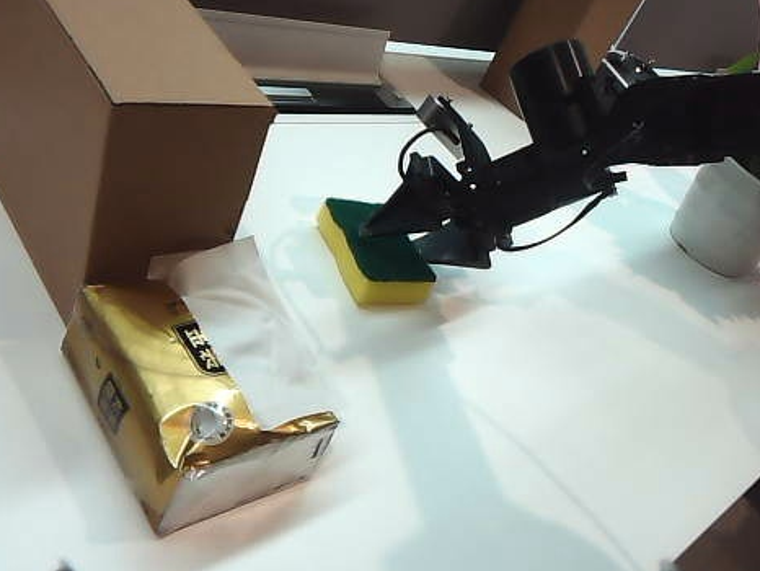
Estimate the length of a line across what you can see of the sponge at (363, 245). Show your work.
True size ≈ 11.4 cm
Edges: (330, 199), (406, 303)
Size in pixels = √((406 - 330)² + (303 - 199)²) = 129 px
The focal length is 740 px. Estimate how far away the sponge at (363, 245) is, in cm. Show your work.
Distance from the camera = focal length · true size / size in pixels = 740 · 11.4 / 129 = 65.4 cm
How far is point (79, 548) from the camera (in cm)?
37.0
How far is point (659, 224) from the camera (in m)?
1.02
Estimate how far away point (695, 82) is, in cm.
49.0
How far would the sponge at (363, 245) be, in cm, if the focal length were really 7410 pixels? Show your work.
Distance from the camera = focal length · true size / size in pixels = 7410 · 11.4 / 129 = 654.8 cm
